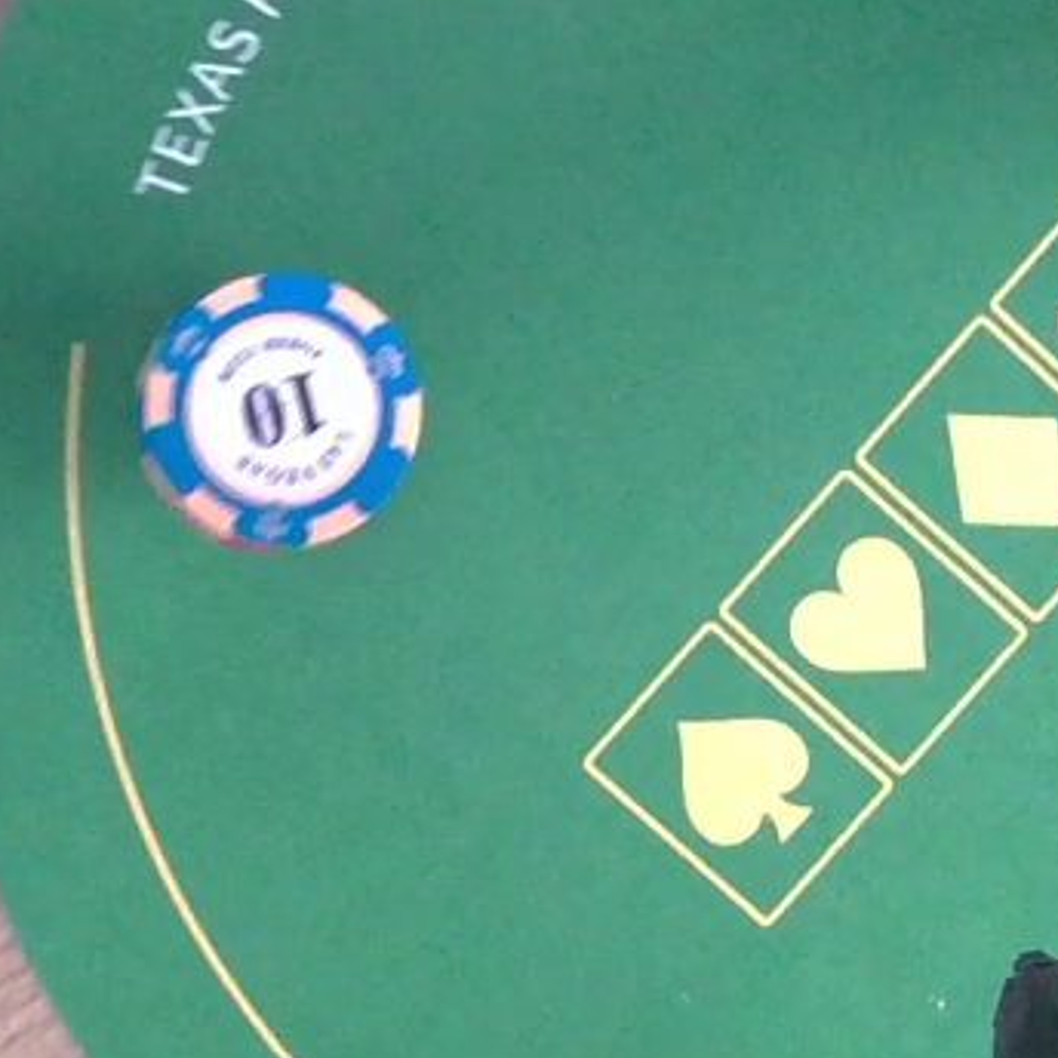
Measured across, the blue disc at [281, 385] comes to 4 centimetres.
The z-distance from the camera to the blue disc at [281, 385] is 18 centimetres.
